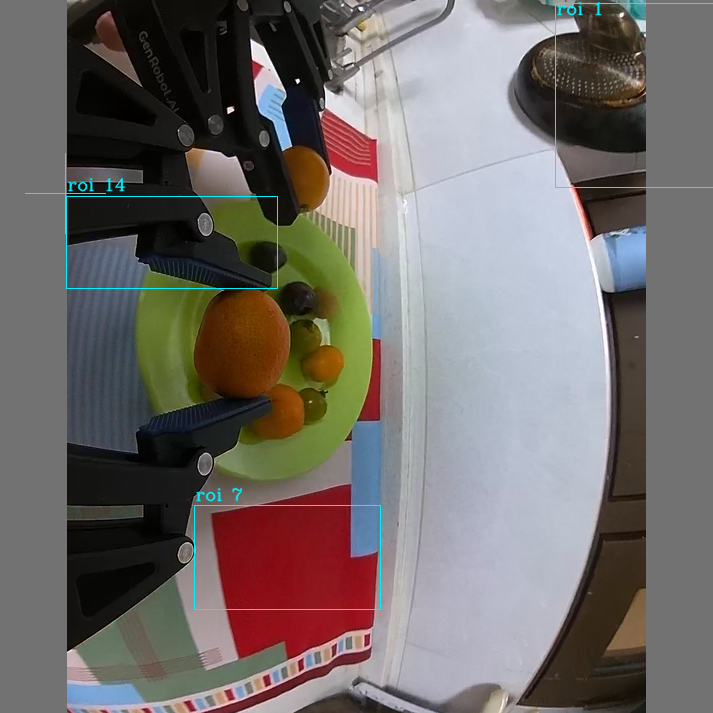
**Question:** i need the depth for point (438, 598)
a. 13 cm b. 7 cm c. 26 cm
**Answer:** c

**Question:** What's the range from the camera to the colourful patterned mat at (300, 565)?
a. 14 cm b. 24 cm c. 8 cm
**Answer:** b

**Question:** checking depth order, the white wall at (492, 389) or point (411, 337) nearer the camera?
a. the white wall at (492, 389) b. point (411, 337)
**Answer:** a

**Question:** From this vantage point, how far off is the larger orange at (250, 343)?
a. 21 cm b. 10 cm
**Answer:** b

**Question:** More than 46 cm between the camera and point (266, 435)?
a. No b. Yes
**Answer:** a

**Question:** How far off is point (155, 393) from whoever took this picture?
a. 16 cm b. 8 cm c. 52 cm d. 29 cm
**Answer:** a

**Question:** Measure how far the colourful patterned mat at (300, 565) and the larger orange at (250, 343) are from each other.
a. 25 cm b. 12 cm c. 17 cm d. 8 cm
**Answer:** a

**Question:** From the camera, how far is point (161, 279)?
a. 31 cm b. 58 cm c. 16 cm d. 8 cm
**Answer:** c

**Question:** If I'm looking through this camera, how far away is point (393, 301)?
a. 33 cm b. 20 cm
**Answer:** a

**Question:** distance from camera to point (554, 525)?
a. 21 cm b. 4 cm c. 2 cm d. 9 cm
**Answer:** a

